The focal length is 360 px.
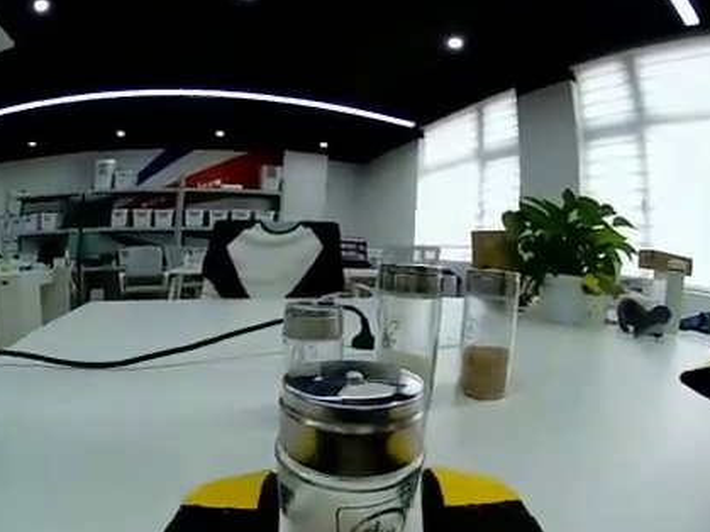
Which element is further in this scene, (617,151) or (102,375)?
(617,151)

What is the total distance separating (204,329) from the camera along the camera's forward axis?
1.859ft

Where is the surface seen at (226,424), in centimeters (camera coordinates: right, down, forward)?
(-9.8, 11.7, 23.6)

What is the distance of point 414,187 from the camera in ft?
14.893

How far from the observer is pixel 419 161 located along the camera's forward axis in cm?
444.5

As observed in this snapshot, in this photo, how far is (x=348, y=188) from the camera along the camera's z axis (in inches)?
223.48

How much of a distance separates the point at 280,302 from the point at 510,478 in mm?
891

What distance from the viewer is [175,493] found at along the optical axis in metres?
0.144

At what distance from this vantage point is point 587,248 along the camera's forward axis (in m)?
0.786

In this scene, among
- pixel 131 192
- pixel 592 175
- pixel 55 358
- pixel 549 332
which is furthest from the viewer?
pixel 131 192

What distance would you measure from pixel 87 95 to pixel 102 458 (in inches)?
161.94

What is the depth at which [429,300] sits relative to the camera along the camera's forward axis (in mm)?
281

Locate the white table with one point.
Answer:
(56, 454)

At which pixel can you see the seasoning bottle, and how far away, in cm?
(346,490), 8.1 cm

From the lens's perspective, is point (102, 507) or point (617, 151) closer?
point (102, 507)

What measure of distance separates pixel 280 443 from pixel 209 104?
5078 mm

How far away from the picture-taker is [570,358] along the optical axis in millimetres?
474

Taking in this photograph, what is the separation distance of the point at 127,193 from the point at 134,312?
4.706 meters

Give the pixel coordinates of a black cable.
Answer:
(124, 360)

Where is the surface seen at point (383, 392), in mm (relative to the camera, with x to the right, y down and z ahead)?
(8, 35, 94)
